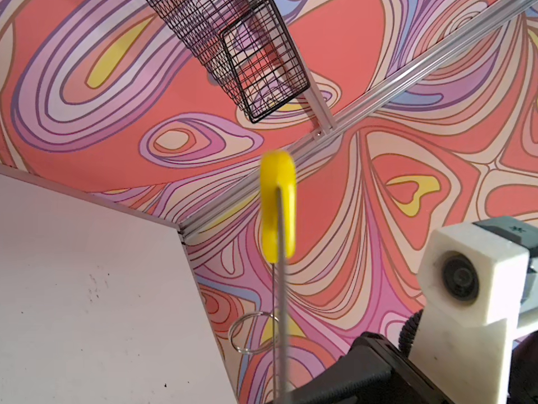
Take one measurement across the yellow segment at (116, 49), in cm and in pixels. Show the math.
Real size ≈ 11.4 cm
Edge pixels: (89, 87), (135, 24)
Size in pixels = √((135 − 89)² + (87 − 24)²) = 78 px
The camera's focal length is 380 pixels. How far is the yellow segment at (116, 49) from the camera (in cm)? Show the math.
Depth = focal length × real size / size in pixels = 380 × 11.4 / 78 = 55.5 cm
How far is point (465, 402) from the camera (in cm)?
17.5
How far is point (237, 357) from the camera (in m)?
0.911
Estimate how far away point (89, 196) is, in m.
0.744
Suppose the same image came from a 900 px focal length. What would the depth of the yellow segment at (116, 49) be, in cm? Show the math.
Depth = focal length × real size / size in pixels = 900 × 11.4 / 78 = 131.5 cm
